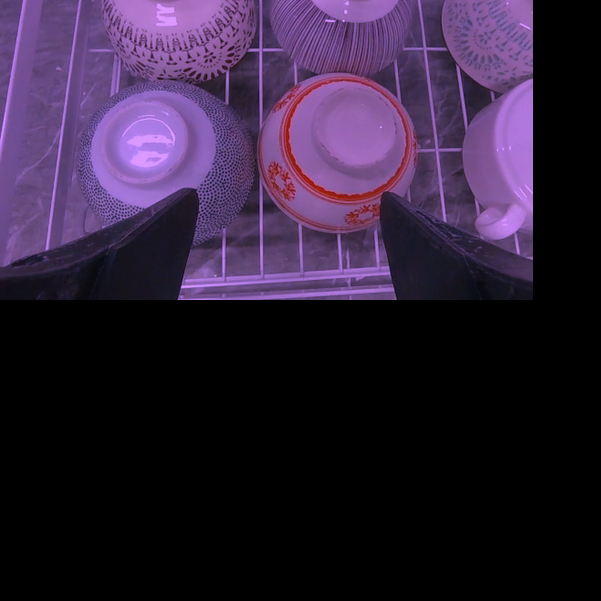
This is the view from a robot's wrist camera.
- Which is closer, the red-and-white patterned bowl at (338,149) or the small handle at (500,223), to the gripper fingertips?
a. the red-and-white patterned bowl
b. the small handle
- a.
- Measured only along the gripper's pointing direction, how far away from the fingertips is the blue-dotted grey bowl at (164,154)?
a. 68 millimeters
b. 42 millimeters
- b.
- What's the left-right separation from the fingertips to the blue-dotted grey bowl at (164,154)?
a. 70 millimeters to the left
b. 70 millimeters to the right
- a.
